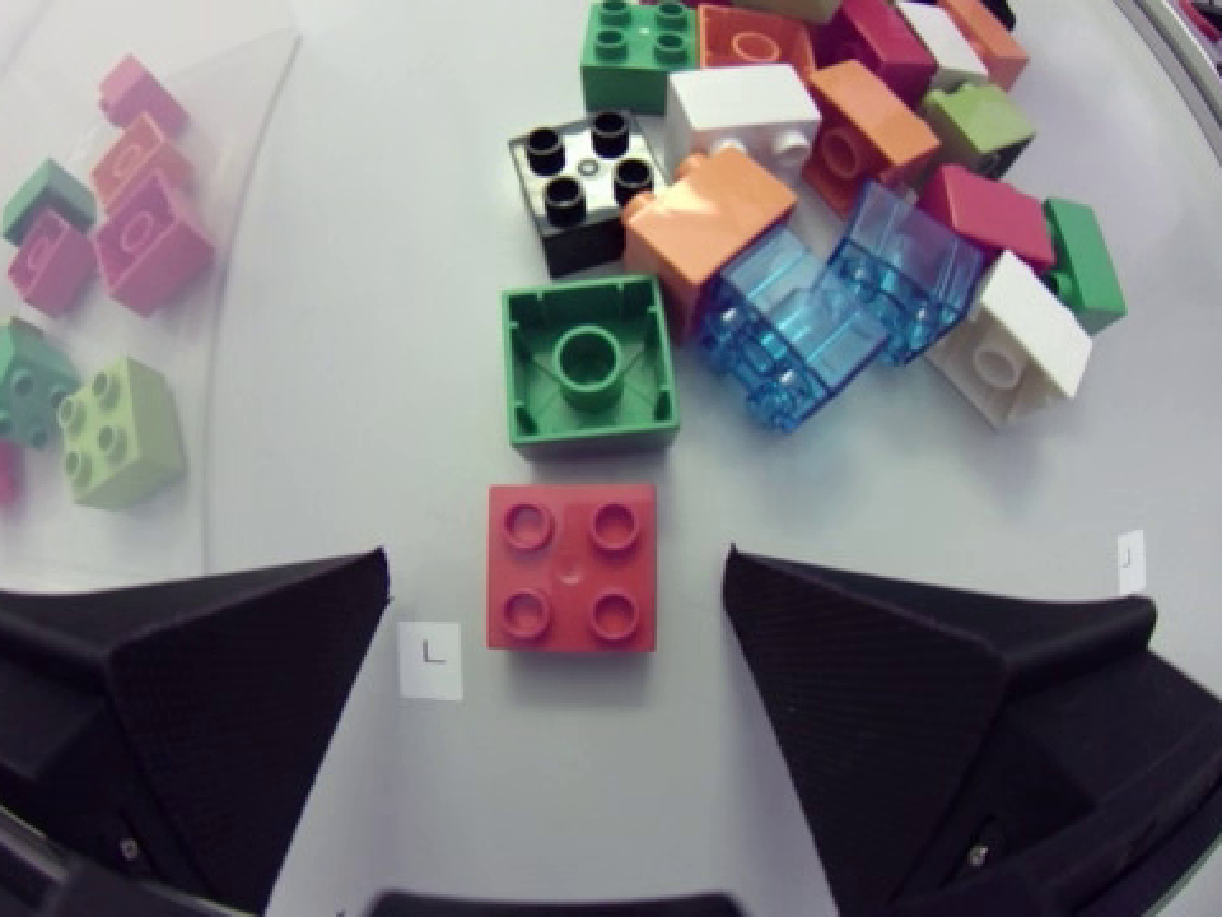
the red brick at (571, 566) how wide
[1] 0.018 metres
[2] 0.031 metres
2
How far is the green brick at (584, 362) from the red brick at (571, 566)?
[1] 0.067 metres
[2] 0.041 metres
2
